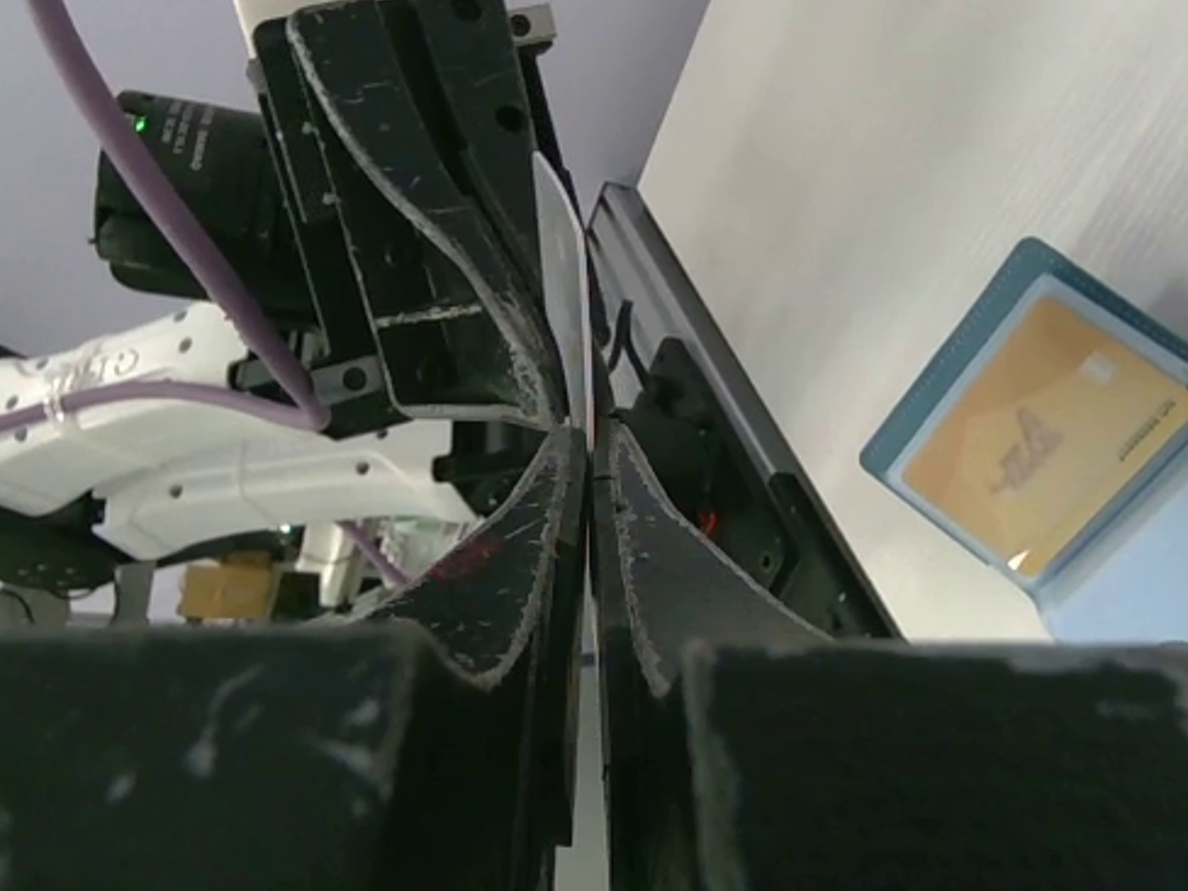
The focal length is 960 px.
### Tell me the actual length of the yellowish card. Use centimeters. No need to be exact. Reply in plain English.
It's 8 cm long.

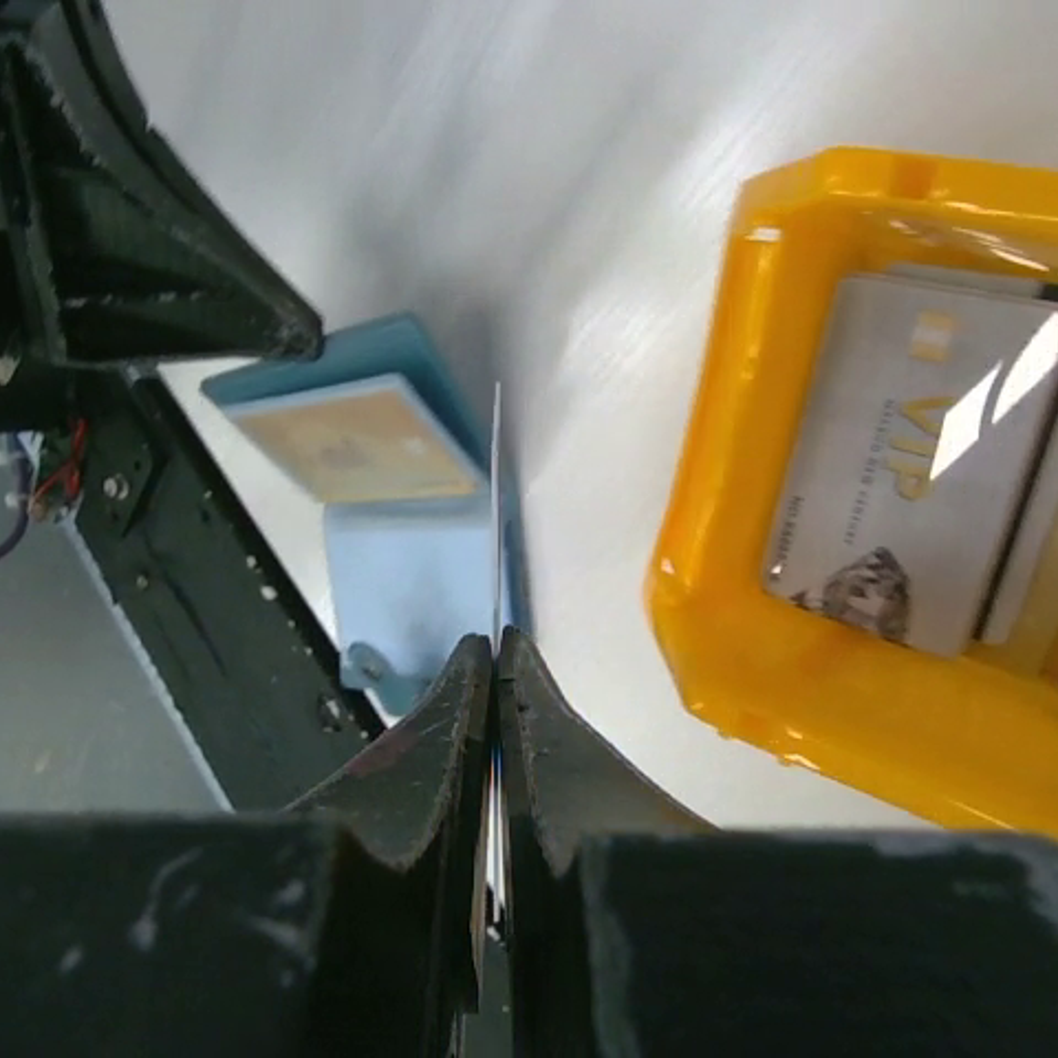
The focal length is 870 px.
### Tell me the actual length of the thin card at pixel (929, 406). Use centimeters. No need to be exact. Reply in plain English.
It's 9 cm long.

